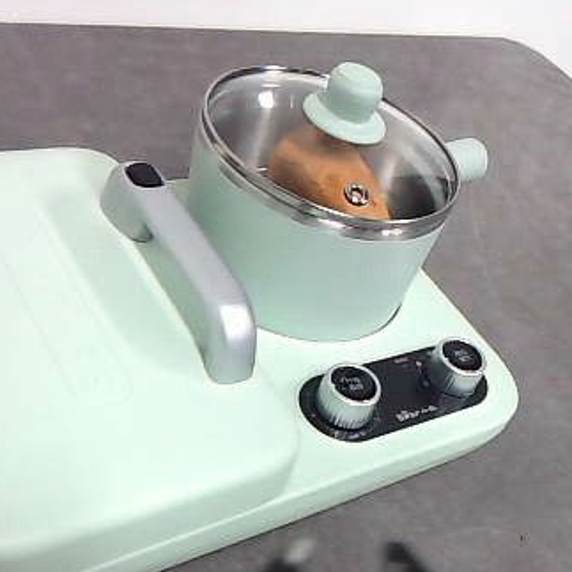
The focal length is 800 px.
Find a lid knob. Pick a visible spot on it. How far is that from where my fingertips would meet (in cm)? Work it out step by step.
Where the fingertips would meet: at (350, 571), depth ≈ 12.3 cm
Lid knob: at (344, 110), depth ≈ 44.5 cm
Forward = object depth − fingertip depth = 44.5 − 12.3 = 32.2 cm
Right of the fingertips ≈ -0.1 cm
Down from the fingertips ≈ -17.8 cm
Total distance = √(forward² + right² + down²) = √(32.2² + (-0.1)² + (-17.8)²) = 36.8 cm
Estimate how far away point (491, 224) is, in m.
0.76
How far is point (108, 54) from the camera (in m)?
0.75
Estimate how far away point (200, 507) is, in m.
0.35
